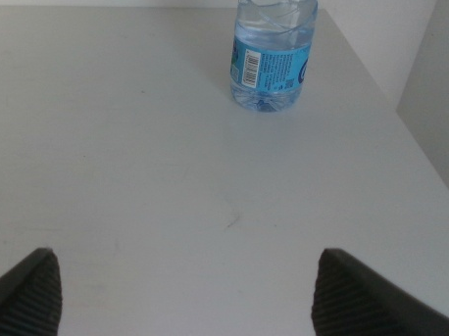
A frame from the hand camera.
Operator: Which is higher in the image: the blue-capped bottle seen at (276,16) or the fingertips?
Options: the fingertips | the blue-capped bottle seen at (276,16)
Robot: the blue-capped bottle seen at (276,16)
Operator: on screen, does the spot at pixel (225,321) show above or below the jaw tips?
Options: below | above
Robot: below
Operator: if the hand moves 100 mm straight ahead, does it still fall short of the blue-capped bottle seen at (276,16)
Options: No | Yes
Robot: Yes
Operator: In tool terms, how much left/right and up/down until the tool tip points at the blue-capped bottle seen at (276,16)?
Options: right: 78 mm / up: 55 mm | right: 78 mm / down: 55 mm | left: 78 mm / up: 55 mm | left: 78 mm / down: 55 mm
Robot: right: 78 mm / up: 55 mm
